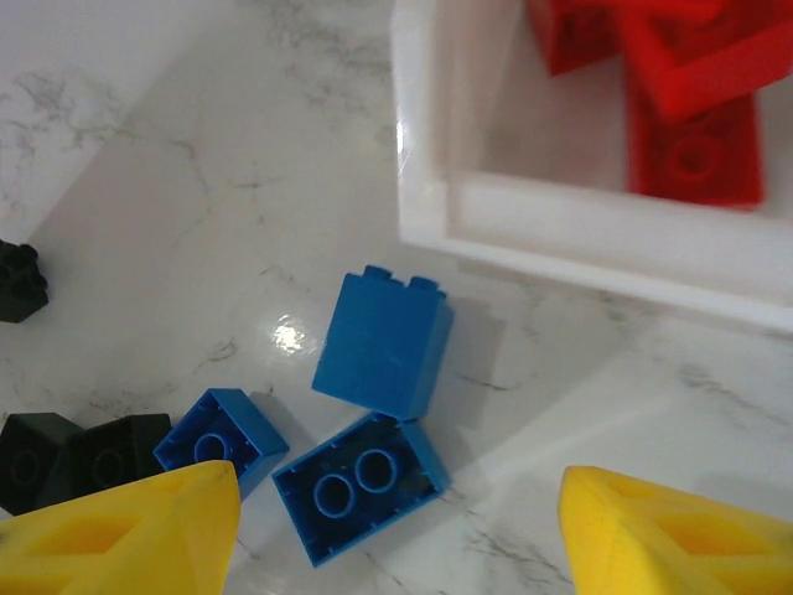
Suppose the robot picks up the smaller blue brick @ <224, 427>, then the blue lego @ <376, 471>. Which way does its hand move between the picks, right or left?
right
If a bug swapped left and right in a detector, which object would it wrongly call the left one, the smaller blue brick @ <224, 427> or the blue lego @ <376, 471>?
the blue lego
